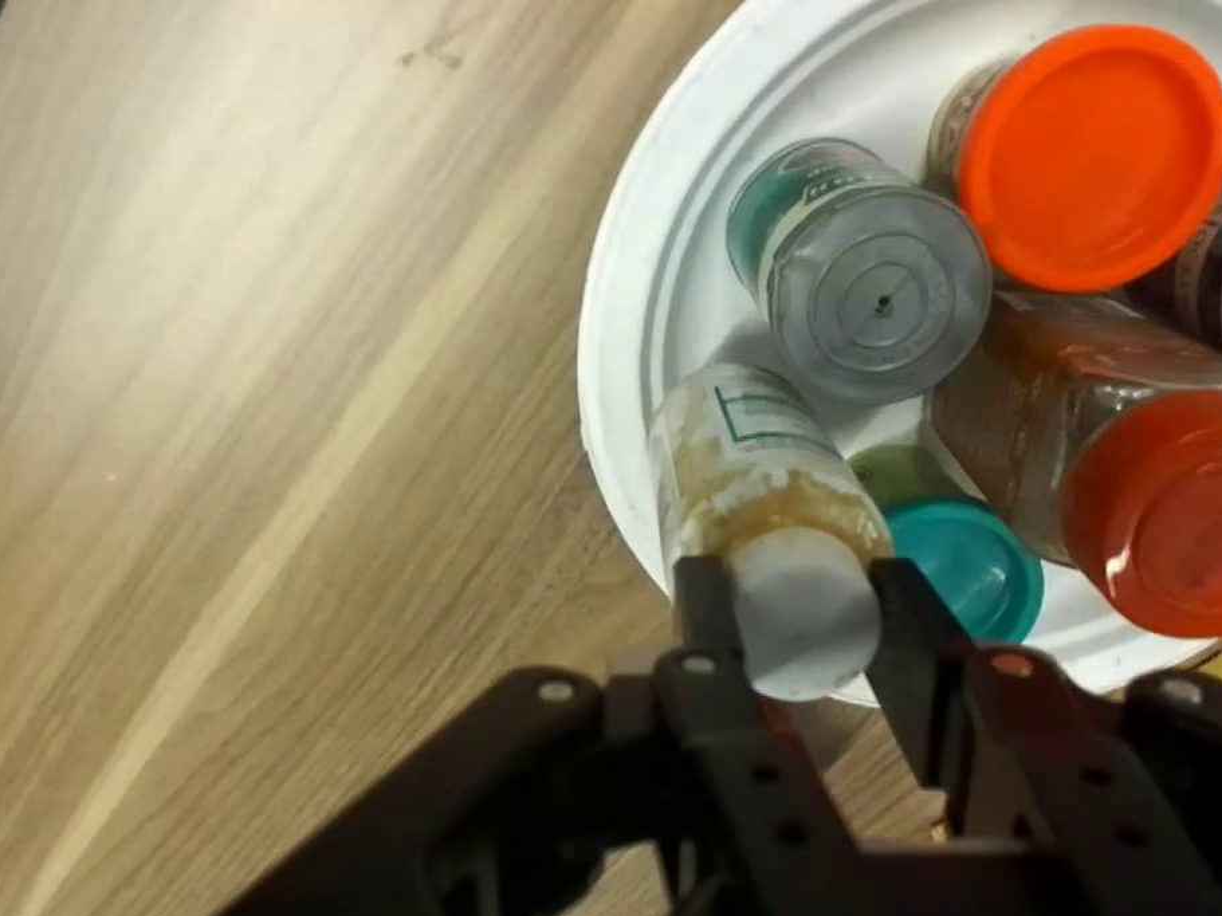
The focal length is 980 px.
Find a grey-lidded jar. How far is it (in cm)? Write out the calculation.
Location: (859, 252)
Edge pixels: (791, 369), (911, 183)
Apparent size = √((911 − 791)² + (369 − 183)²) = 221 px
Physical size ≈ 4.2 cm
Depth = focal length × physical size / apparent size = 980 × 4.2 / 221 = 18.6 cm
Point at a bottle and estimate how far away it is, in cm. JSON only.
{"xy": [1127, 447], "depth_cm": 17.1}
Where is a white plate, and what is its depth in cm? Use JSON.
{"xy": [810, 69], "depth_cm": 22.6}
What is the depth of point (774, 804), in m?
0.093
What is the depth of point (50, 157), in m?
0.252
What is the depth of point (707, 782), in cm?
9.6
